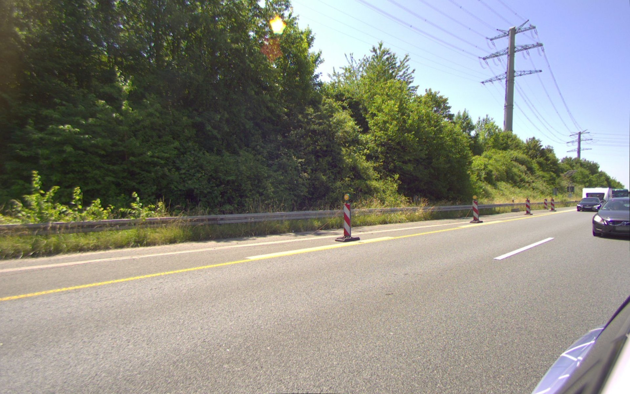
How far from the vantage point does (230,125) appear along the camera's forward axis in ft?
57.4

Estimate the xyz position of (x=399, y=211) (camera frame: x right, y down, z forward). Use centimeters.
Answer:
(488, 99, 1794)

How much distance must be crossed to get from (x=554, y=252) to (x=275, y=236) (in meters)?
8.07

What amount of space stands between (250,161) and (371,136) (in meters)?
10.6

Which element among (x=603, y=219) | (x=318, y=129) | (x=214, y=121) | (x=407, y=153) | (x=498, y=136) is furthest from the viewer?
(x=498, y=136)

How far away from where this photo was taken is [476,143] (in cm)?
5678

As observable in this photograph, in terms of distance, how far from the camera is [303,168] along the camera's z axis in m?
18.2

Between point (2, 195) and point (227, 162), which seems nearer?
point (2, 195)

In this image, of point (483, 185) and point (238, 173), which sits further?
point (483, 185)

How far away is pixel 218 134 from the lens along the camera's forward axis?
16519mm

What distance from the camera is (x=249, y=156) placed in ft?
49.0

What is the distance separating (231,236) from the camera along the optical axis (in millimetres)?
11281

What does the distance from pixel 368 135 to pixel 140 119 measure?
15.1 m

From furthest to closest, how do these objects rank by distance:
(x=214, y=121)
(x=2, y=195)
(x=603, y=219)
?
(x=214, y=121) > (x=603, y=219) > (x=2, y=195)

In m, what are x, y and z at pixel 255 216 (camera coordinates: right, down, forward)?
(-2.13, 0.87, 12.52)

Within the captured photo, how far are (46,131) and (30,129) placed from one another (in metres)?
0.50

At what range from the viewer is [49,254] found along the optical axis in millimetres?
7951

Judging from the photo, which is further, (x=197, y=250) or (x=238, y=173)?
(x=238, y=173)

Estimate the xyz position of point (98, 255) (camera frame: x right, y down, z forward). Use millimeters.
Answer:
(-5180, 1466, 7958)

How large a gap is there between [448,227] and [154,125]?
14.0m

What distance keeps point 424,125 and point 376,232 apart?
15723mm

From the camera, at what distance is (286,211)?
1429 cm

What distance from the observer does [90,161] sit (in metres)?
12.0
